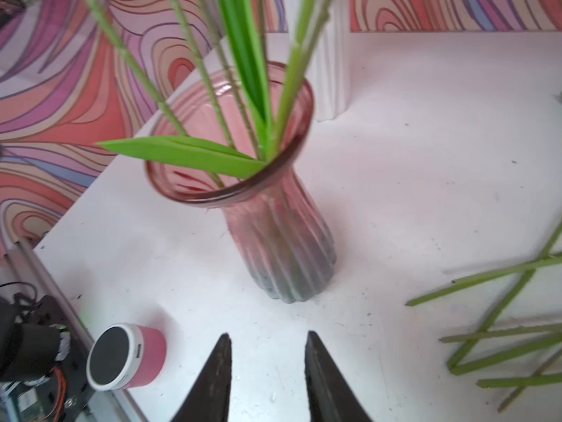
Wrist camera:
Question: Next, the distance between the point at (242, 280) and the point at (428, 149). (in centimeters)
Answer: Approximately 30.3 centimeters

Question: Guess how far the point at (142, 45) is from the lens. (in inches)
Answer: Approximately 22.0 inches

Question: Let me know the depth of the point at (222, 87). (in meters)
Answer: Approximately 0.153 meters

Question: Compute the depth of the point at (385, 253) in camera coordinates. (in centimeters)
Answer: Approximately 28.6 centimeters

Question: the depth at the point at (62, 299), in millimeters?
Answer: Approximately 365 millimeters

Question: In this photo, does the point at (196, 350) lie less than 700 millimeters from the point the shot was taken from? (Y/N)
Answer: Y

